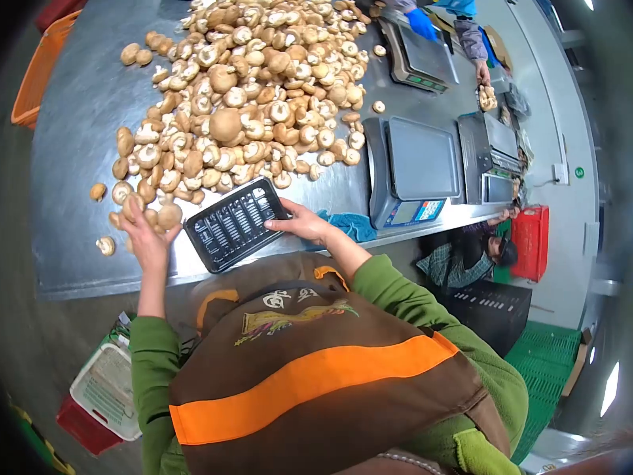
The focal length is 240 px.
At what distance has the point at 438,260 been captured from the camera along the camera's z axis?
1613 millimetres

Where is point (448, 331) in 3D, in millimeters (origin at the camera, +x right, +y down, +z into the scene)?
(174, 128, 273)

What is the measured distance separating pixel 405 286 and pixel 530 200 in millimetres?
2019

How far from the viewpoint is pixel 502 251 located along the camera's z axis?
116.9 cm

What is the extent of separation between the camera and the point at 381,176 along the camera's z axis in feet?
2.129

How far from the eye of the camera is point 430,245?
1.731 meters

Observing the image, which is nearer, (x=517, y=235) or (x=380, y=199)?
(x=380, y=199)

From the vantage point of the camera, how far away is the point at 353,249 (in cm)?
45.0

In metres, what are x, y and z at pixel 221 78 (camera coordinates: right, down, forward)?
(-0.227, -0.358, 0.437)

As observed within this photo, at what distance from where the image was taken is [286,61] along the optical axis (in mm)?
448

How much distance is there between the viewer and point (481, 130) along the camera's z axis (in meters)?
0.825

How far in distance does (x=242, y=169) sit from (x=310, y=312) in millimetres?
354

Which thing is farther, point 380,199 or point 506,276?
point 506,276

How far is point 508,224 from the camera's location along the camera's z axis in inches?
63.48

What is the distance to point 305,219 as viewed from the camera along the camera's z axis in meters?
0.477

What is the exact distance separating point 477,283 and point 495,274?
0.714 feet

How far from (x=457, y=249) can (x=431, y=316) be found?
1451 millimetres

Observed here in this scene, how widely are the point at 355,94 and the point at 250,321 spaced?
2.124ft

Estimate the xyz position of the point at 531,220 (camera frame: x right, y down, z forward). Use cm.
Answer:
(161.7, -11.4, 128.7)

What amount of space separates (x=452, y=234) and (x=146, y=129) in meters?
1.826
